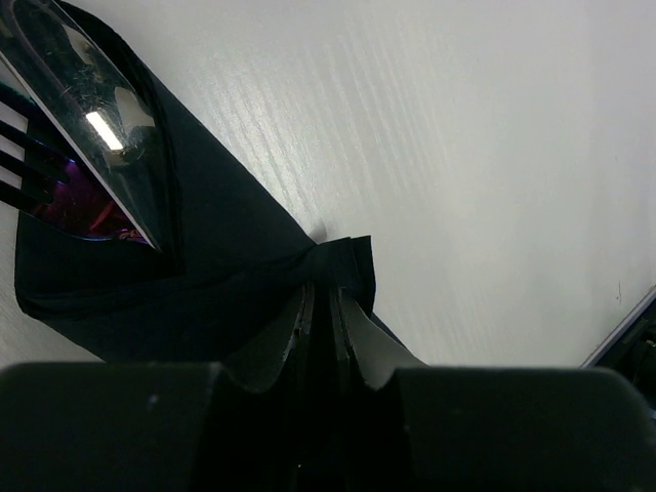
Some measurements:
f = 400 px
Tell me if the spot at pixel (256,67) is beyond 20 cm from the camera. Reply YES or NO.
NO
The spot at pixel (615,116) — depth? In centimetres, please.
25.1
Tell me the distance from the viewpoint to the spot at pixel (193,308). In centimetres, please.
13.7
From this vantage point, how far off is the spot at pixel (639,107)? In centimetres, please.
26.3
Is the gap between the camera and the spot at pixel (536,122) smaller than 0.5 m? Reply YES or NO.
YES
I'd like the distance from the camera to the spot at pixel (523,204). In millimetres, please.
222
